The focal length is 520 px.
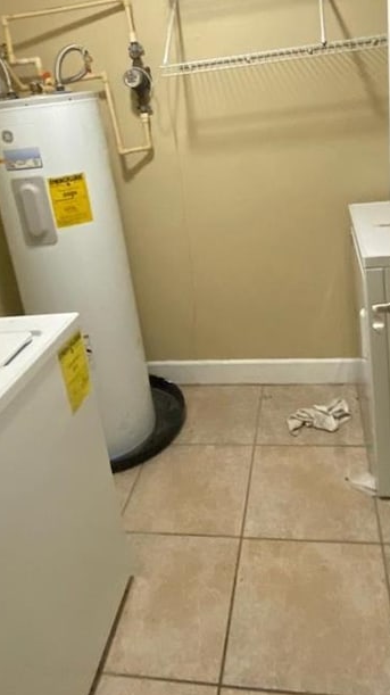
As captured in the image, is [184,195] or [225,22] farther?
[184,195]

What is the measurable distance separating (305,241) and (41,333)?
1319mm

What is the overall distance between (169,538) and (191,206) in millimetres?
1279

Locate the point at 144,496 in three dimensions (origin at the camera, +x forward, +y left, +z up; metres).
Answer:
(2.12, 0.18, -0.51)

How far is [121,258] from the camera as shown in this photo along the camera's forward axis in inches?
81.1

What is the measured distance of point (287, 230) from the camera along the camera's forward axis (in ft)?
7.32

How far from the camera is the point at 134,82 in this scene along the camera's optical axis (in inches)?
76.2

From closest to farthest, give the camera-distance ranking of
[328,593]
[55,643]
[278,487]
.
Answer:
[55,643] < [328,593] < [278,487]

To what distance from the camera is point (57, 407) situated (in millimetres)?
1321

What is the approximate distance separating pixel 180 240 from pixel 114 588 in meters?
1.33

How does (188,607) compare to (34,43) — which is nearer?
(188,607)

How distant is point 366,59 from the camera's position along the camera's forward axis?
72.3 inches

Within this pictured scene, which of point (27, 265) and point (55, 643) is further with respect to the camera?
point (27, 265)

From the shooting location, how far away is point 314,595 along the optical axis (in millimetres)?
1686

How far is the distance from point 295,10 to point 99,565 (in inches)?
77.9

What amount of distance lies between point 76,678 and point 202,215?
5.25 ft

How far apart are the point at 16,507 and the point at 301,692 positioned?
85cm

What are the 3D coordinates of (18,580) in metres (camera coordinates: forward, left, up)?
(1.20, 0.35, -0.44)

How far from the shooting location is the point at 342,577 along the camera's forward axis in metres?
1.72

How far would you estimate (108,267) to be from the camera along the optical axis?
79.1 inches

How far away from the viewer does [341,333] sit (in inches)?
94.9

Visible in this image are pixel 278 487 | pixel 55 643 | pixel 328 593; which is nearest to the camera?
pixel 55 643

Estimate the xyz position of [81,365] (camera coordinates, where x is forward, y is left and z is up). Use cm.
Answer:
(144, 30, -3)
